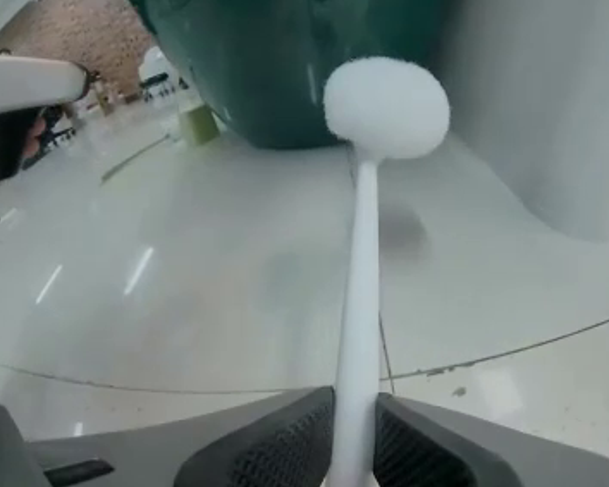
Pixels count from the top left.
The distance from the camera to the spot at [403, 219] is 23.2 inches.
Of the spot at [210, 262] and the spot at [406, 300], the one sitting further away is the spot at [210, 262].
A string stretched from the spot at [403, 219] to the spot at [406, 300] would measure 9.1 inches.
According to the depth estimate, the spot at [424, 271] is 18.5 inches from the camera.
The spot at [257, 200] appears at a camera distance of 29.0 inches.
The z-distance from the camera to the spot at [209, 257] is 23.8 inches.
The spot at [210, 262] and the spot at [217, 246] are 1.9 inches apart.
